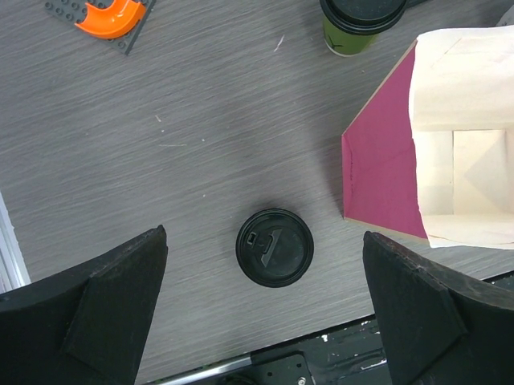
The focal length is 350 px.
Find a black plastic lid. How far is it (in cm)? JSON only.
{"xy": [361, 16], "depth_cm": 33.0}
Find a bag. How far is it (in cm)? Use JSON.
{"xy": [476, 138], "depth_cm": 43.9}
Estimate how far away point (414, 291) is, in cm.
9.8
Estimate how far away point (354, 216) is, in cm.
37.7
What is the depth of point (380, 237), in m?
0.132
